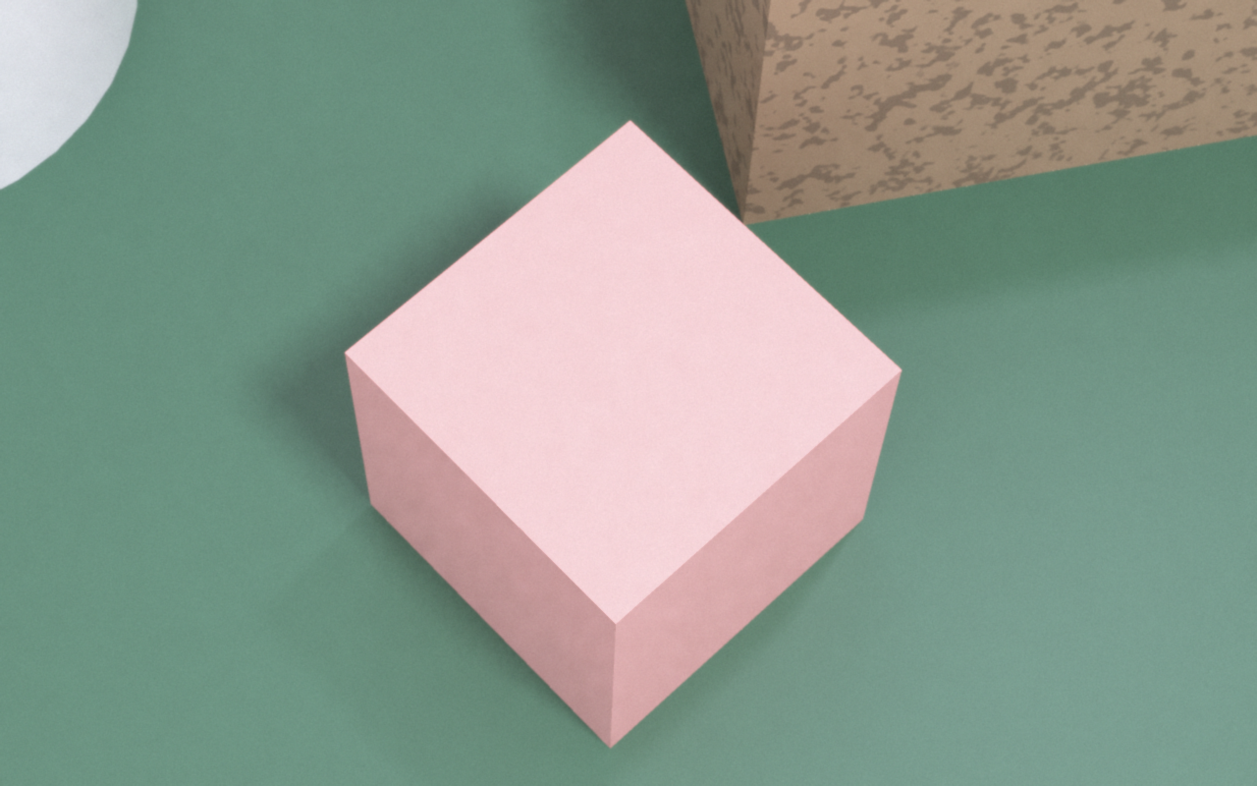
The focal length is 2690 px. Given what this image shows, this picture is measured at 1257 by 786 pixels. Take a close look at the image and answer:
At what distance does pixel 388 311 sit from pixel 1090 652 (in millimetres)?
114

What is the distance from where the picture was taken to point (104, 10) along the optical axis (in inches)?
15.96

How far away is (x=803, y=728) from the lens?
1.233 ft

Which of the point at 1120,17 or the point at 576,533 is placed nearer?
the point at 576,533

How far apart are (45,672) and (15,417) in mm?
40

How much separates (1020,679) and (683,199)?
8.5cm

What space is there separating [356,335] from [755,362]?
0.080 meters

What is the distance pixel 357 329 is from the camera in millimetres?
401

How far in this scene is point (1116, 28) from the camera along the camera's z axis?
37.9cm

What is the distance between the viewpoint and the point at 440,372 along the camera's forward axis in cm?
34.2

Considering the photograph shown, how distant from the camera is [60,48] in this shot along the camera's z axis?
15.57 inches

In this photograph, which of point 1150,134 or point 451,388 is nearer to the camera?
point 451,388

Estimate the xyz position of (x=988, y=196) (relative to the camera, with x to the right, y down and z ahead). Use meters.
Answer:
(0.055, -0.030, 0.412)

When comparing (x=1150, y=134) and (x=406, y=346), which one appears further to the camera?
(x=1150, y=134)

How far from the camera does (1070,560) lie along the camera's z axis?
387 mm

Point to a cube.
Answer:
(620,428)

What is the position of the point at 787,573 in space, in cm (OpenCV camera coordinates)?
(2.2, 2.5, 37.8)

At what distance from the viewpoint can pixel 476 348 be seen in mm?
344
